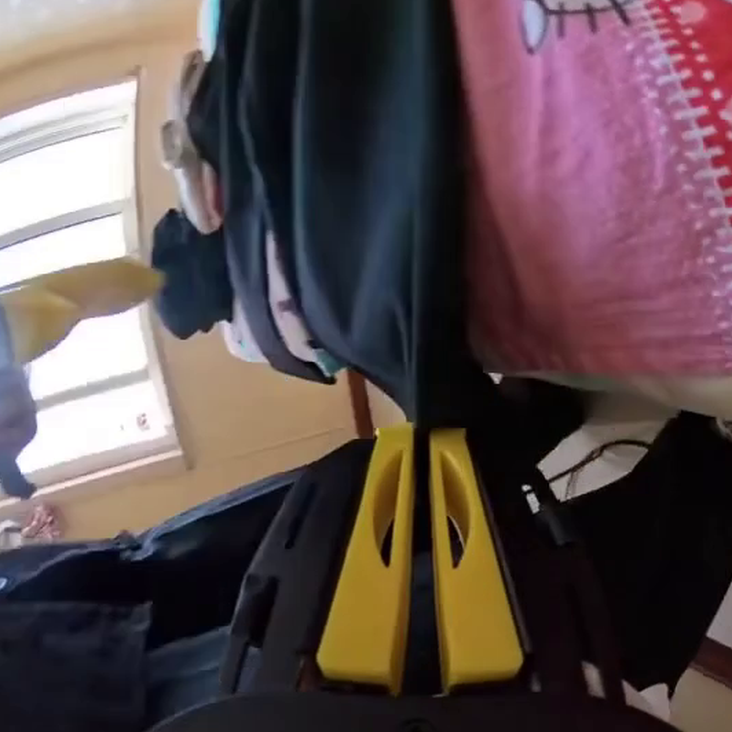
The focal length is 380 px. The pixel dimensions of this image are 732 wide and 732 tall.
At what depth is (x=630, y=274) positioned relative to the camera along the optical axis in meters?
0.10

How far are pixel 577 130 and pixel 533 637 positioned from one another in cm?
12.4

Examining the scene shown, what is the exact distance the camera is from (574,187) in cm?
9.6

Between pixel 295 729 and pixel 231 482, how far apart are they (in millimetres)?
1834

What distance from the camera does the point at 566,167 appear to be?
3.75 inches

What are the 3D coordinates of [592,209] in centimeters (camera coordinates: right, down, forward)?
(6.2, -4.8, 9.5)

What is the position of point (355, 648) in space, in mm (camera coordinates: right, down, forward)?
(-3, 48, 54)

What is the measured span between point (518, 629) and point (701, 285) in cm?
9.8

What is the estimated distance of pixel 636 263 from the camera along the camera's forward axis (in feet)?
0.30

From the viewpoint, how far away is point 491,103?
10.5cm

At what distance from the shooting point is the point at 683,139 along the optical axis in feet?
0.21

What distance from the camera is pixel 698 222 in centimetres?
7.1

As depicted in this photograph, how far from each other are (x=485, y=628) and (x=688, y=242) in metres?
0.10

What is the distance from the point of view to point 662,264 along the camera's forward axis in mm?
85

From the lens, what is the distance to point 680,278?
82 millimetres

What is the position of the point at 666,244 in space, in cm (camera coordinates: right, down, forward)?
(7.8, -3.7, 8.1)
